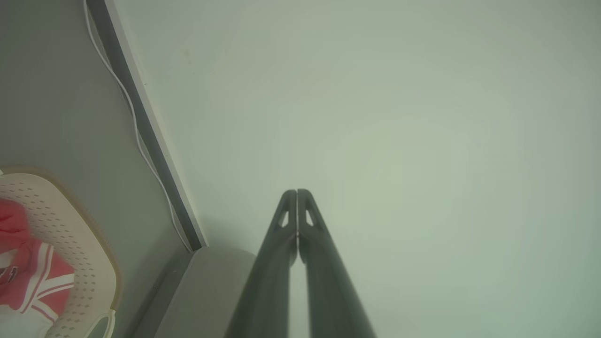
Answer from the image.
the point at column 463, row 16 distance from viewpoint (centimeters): 49
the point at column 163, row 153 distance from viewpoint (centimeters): 71
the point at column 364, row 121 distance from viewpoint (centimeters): 64
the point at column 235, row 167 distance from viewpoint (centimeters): 74
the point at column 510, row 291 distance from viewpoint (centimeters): 93
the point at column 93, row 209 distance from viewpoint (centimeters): 52
